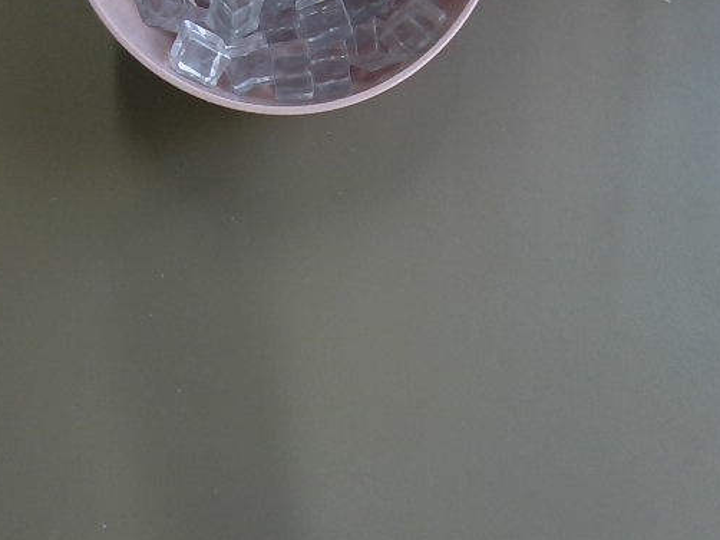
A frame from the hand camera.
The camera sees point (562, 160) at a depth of 39.0 cm.
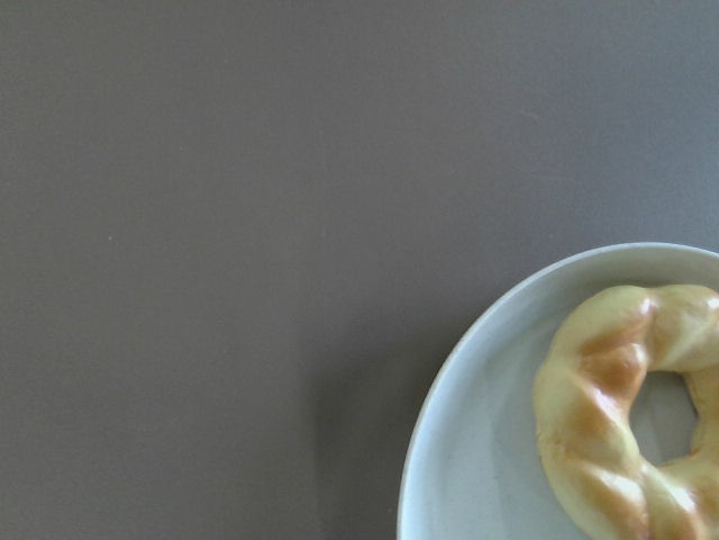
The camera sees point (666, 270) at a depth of 20.1 cm.
